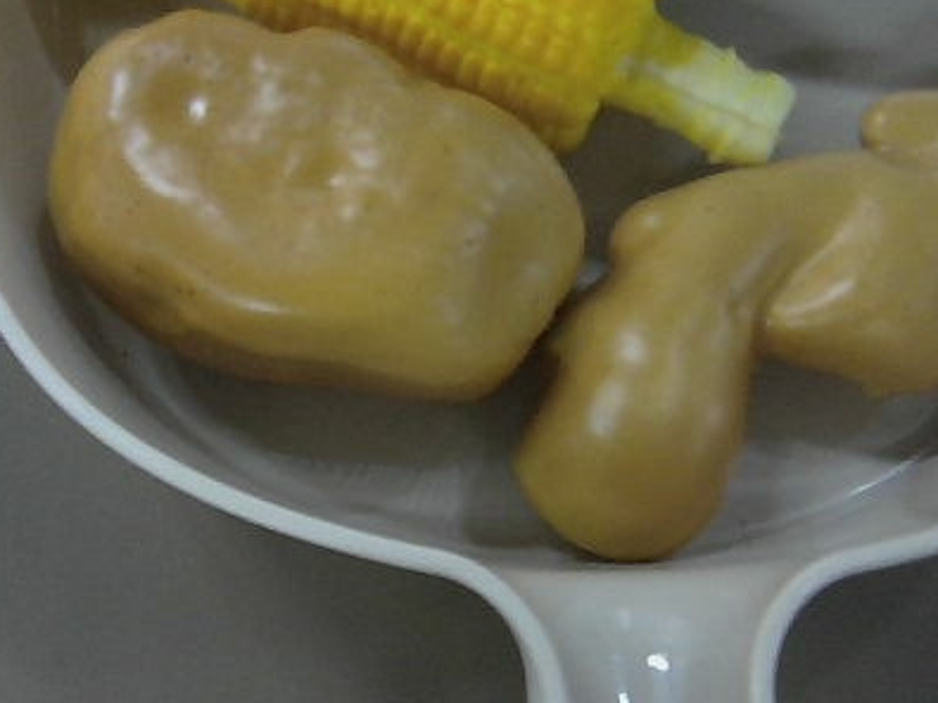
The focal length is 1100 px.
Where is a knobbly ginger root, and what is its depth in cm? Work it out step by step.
Position in the image: (841, 264)
Edges: (751, 168), (893, 393)
Size in the image = √((893 - 751)² + (393 - 168)²) = 266 px
Physical size ≈ 4.7 cm
Depth = focal length × physical size / size in the image = 1100 × 4.7 / 266 = 19.4 cm
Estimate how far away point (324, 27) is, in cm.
19.5
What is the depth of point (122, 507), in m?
0.219
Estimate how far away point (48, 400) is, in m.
0.224
